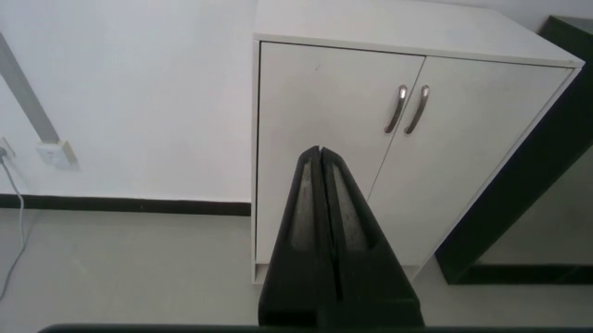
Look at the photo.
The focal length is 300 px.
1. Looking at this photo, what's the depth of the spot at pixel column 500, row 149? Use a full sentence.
Along the camera's viewing axis, the spot at pixel column 500, row 149 is 0.58 meters out.
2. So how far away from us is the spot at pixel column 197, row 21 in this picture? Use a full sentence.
The depth at the spot at pixel column 197, row 21 is 0.64 meters.
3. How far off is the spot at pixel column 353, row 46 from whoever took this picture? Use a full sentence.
From the viewpoint of this photo, the spot at pixel column 353, row 46 is 0.41 meters away.
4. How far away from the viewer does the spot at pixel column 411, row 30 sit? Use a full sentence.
Along the camera's viewing axis, the spot at pixel column 411, row 30 is 0.47 meters out.
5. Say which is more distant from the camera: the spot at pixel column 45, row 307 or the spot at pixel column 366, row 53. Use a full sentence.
Looking at the spot at pixel column 45, row 307 and the spot at pixel column 366, row 53, the one further back is the spot at pixel column 45, row 307.
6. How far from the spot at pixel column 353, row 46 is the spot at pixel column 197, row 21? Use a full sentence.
The actual distance between the spot at pixel column 197, row 21 and the spot at pixel column 353, row 46 is close to 0.40 meters.
